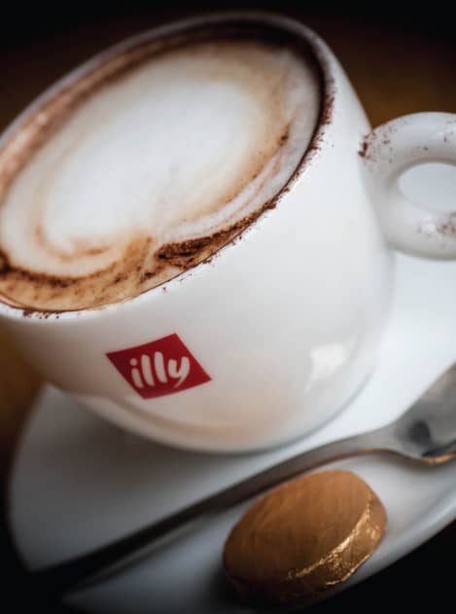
From this vantage point, how far off is the gold foil wrapped chocolate at (303,538) (cm)? Answer: 23.4 centimetres
How far do you reckon the spoon handle at (192,513) is from the red logo square at (158,367) (cm)? Answer: 4.5 centimetres
Looking at this photo, what's the depth of the red logo square at (158,367) (cm)? Answer: 23.2 centimetres
Report the depth value at the point at (244,102). In cm, please. Answer: 26.0 centimetres
Depth reading at the spoon handle at (192,513) (cm)? Answer: 26.0 centimetres
Measure the straight-line distance from the gold foil wrapped chocolate at (303,538) to the point at (197,525). In cm, please. Answer: 3.8 centimetres
At what distance from the camera does the point at (363,309) appear (cm)? Answer: 25.0 centimetres
Calculate the distance from the point at (244,102) to the point at (363,309). In cm, please. Answer: 5.6 centimetres
